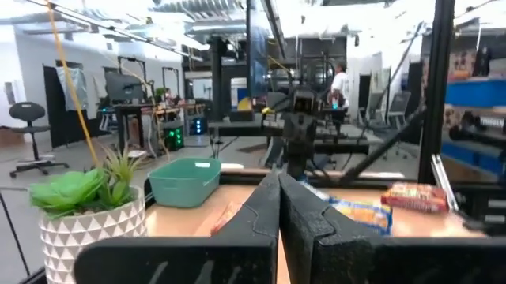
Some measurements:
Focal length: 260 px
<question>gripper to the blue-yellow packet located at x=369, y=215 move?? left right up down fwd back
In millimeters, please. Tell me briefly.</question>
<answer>Looks like 206 millimeters right, 237 millimeters down and 313 millimeters forward.</answer>
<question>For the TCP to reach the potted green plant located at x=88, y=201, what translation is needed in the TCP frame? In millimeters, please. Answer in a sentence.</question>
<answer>You'd move 228 millimeters left, 129 millimeters down and 190 millimeters forward.</answer>
